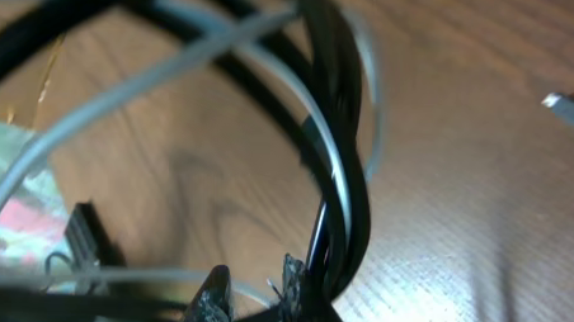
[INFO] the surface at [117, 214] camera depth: 535 millimeters
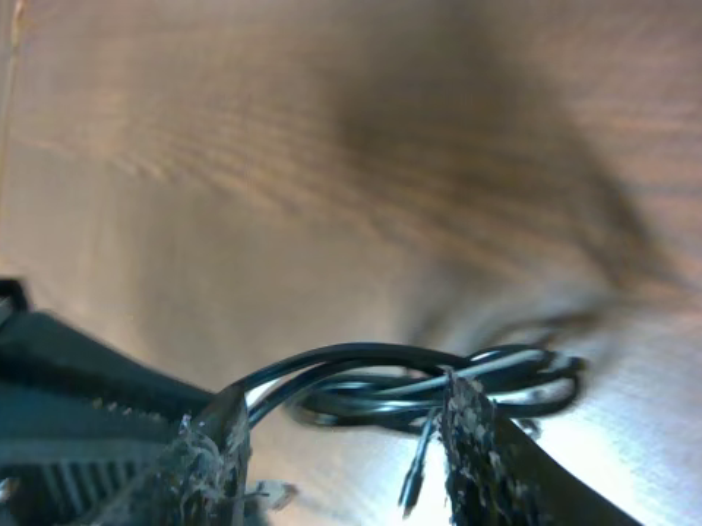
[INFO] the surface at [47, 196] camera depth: 636 millimeters
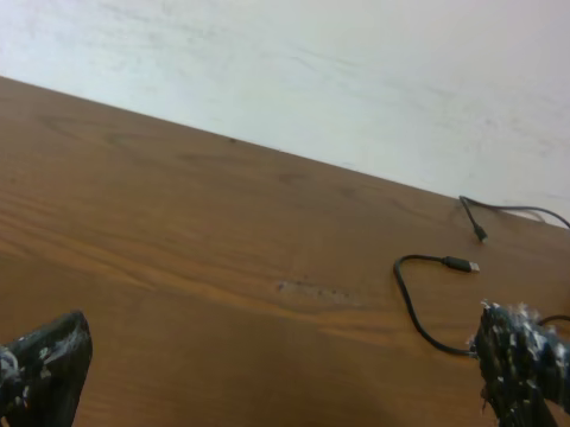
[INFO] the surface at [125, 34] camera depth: 548 millimeters
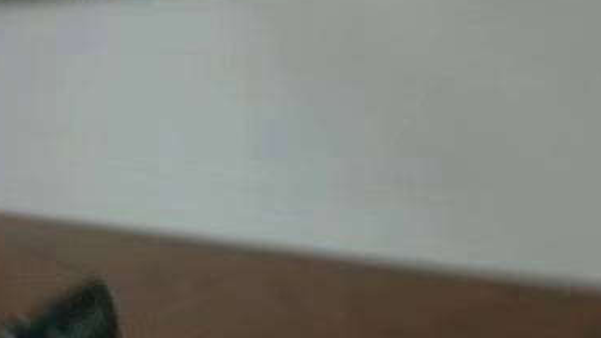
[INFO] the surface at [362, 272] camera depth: 633 millimeters
